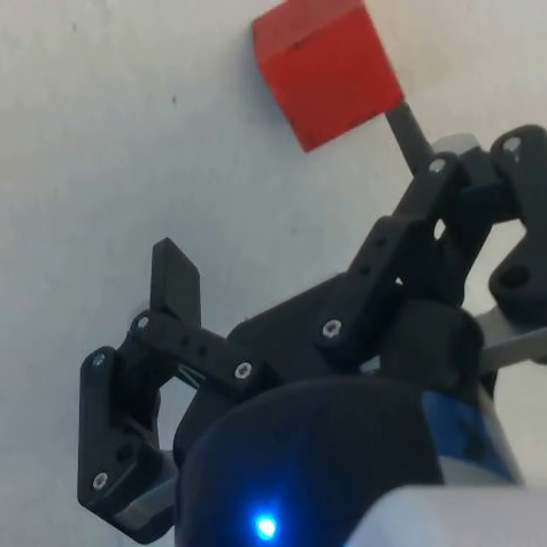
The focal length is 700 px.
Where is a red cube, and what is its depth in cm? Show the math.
Location: (326, 69)
Edges: (271, 89), (377, 36)
Size in the image = √((377 - 271)² + (89 - 36)²) = 119 px
True size ≈ 4.7 cm
Distance = focal length · true size / size in the image = 700 · 4.7 / 119 = 27.6 cm
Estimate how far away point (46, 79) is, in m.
0.351
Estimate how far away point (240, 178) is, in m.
0.386
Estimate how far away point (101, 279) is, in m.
0.431
